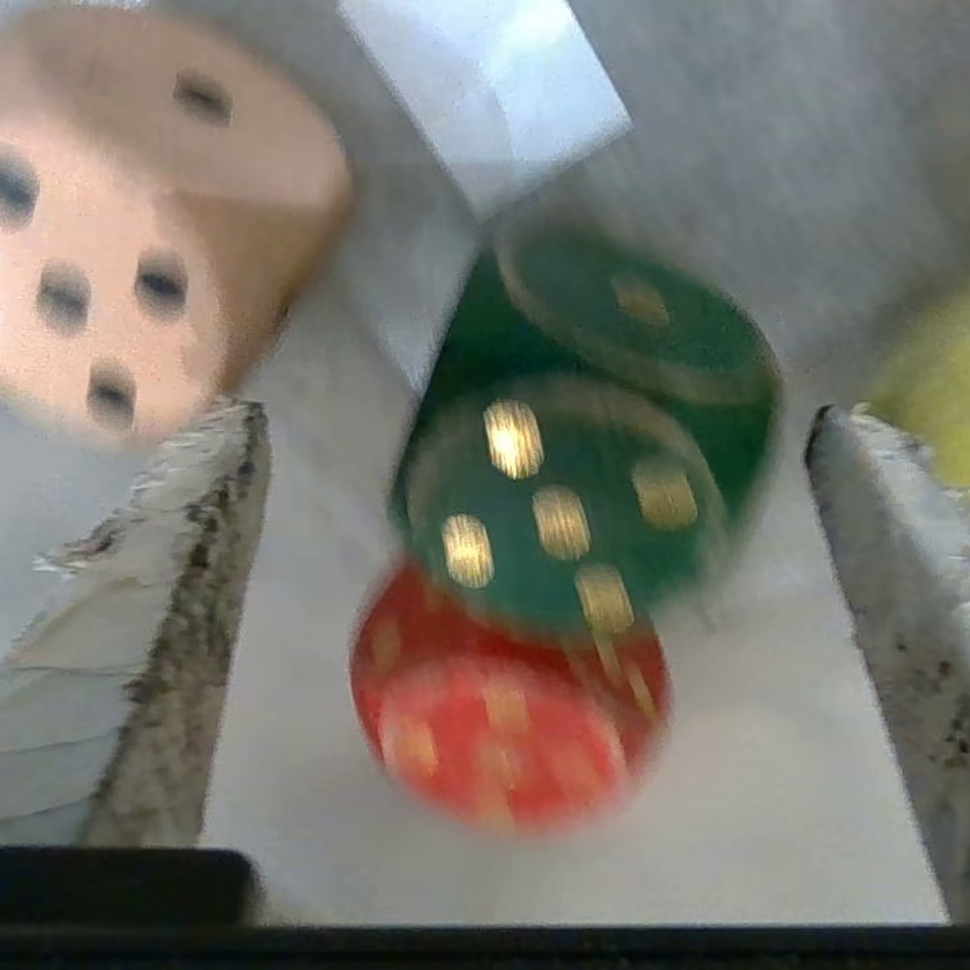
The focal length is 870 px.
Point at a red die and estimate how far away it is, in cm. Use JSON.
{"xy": [513, 722], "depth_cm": 15.3}
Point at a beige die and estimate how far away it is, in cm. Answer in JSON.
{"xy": [124, 190], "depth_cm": 11.3}
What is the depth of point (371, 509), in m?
0.196
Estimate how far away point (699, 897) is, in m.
0.267
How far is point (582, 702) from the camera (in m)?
0.149
